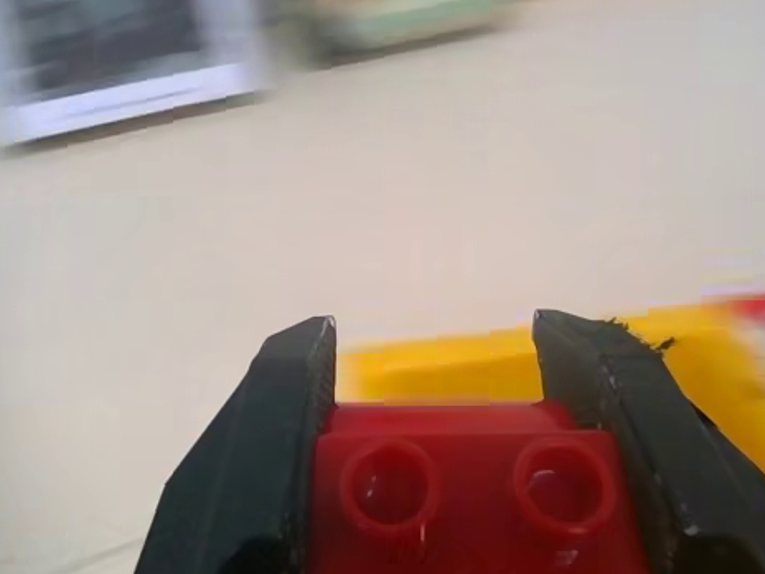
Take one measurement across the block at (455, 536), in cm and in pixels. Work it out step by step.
True span ≈ 3.2 cm
Edges: (312, 536), (638, 536)
Span in pixels = 638 − 312 = 326 px
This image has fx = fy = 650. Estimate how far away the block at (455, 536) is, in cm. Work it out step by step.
Distance from the camera = focal length × true span / span in pixels = 650 × 3.2 / 326 = 6.4 cm
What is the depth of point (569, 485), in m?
0.07
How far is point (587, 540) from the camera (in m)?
0.06
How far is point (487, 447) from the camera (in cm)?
6.9
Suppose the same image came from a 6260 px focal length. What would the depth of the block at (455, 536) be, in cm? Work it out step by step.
Distance from the camera = focal length × true span / span in pixels = 6260 × 3.2 / 326 = 61.4 cm
